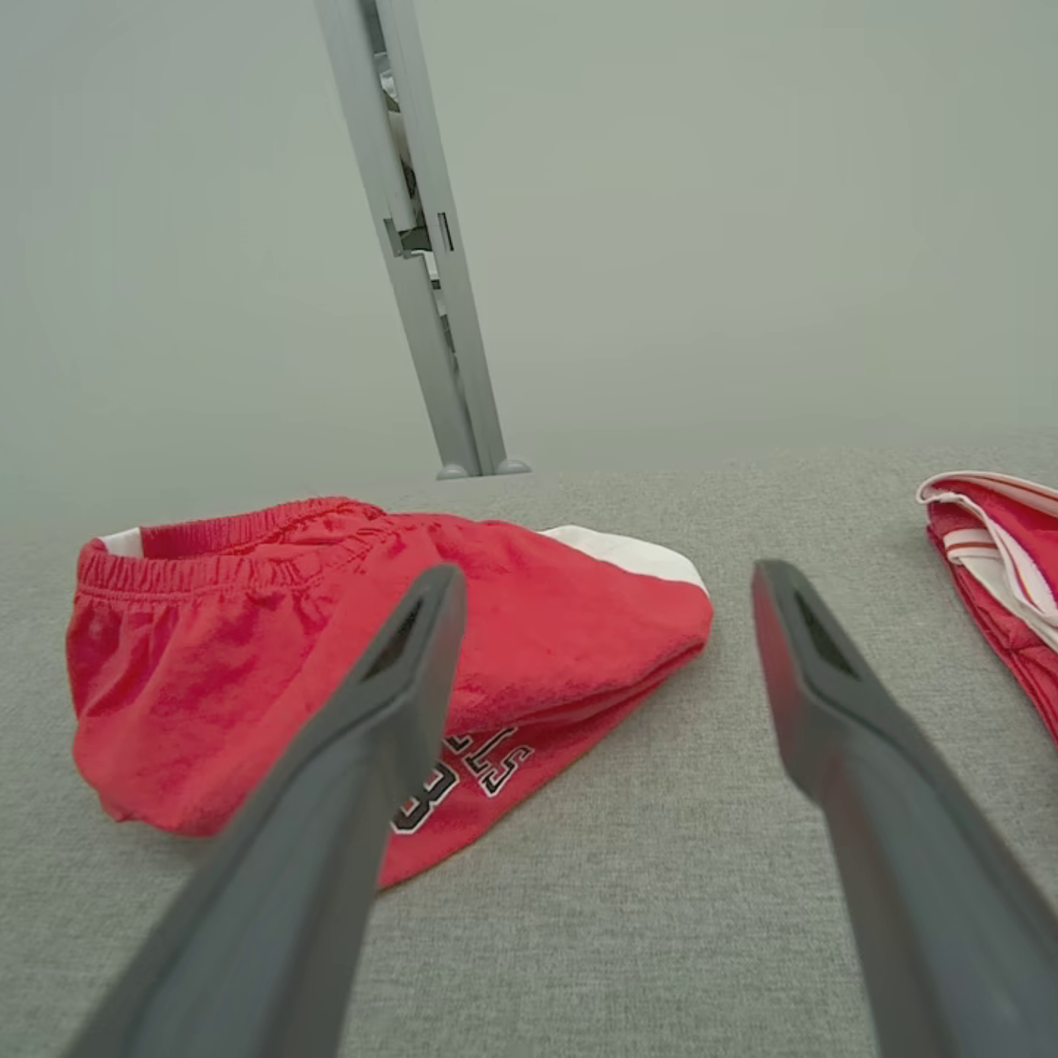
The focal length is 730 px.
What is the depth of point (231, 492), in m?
0.83
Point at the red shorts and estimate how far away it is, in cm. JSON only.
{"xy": [232, 607], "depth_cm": 24.8}
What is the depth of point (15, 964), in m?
0.22
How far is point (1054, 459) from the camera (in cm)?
41.3
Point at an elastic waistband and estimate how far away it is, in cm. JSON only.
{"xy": [200, 560], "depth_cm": 25.8}
